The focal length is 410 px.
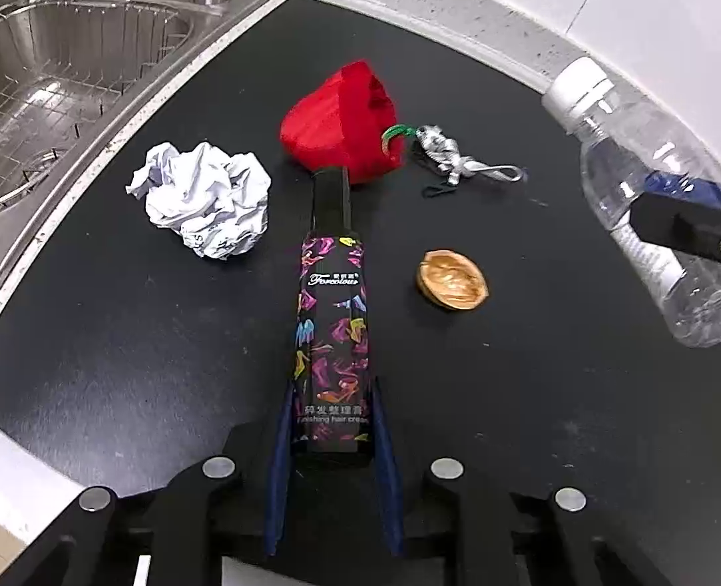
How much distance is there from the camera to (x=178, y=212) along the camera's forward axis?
0.514ft

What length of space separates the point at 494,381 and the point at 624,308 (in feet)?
0.467

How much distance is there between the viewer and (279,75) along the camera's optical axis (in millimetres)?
269

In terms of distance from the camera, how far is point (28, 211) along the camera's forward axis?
0.549ft

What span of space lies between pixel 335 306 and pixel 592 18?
17.56 inches

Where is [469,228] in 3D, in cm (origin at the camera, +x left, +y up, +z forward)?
(-6.7, 3.9, 24.4)

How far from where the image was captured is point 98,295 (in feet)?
0.540

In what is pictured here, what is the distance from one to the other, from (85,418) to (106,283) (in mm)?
66

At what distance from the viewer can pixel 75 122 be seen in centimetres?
37.8

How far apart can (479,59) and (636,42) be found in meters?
0.201

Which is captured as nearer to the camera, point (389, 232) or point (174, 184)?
point (174, 184)

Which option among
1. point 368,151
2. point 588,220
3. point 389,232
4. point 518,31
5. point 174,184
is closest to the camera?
point 174,184

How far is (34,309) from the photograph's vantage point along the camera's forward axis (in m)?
0.151

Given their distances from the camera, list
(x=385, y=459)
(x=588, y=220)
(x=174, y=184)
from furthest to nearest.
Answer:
1. (x=588, y=220)
2. (x=174, y=184)
3. (x=385, y=459)

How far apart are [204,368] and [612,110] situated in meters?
0.202

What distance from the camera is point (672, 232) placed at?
112 mm

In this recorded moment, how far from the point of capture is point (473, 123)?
11.85 inches

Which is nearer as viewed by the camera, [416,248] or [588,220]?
[416,248]

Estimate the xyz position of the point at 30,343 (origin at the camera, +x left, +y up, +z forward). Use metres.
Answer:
(0.152, -0.024, 0.144)

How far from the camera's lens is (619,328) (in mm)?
246

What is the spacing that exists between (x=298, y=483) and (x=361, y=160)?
15.6 cm

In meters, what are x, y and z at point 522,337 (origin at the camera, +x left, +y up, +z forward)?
(-0.092, -0.025, 0.219)

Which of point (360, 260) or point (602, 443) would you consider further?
point (602, 443)
